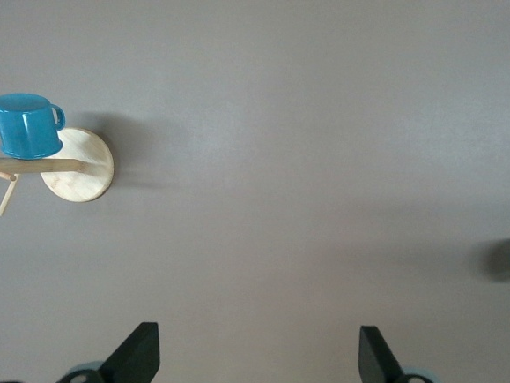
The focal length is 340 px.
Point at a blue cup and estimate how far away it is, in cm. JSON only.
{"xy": [26, 123], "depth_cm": 44.6}
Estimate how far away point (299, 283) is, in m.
0.638
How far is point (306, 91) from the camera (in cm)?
58.6
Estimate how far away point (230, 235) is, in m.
0.626
